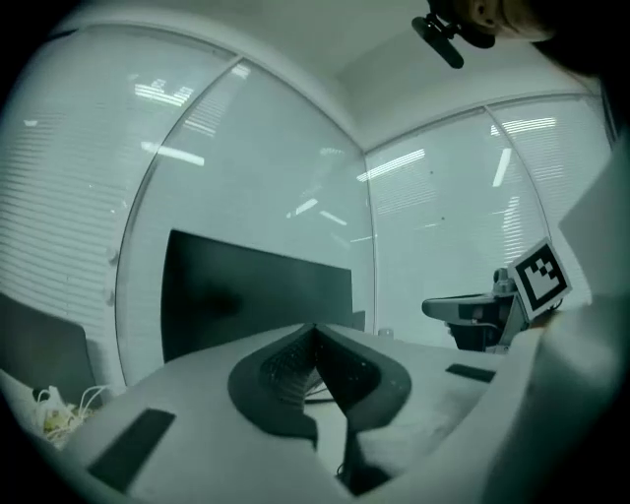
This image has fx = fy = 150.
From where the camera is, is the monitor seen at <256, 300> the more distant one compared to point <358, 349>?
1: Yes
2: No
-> 1
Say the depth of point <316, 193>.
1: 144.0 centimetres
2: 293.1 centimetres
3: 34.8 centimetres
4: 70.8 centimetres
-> 4
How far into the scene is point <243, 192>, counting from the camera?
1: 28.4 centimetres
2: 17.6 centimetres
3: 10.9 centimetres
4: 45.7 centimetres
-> 4
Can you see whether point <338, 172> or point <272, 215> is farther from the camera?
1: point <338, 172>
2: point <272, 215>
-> 1
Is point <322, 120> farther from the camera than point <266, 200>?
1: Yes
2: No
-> 1
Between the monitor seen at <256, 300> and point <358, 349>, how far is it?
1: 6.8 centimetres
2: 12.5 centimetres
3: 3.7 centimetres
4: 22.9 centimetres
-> 4
